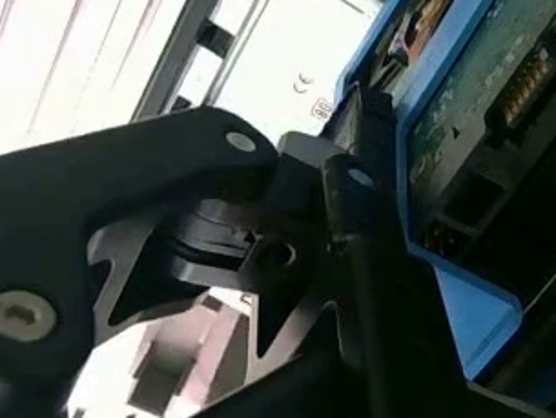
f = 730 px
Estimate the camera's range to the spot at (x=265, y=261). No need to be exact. That's 11 centimeters.
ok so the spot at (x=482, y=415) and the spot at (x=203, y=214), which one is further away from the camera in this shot It's the spot at (x=203, y=214).
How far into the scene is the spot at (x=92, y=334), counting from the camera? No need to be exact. I'd say 7 centimeters.
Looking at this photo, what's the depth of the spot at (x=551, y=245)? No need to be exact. 13 centimeters.
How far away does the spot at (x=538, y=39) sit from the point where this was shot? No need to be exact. Its depth is about 11 centimeters.
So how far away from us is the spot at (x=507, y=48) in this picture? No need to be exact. The camera is 12 centimeters from the spot at (x=507, y=48).
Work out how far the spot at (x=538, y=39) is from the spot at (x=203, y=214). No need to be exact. Roughly 6 centimeters in a straight line.
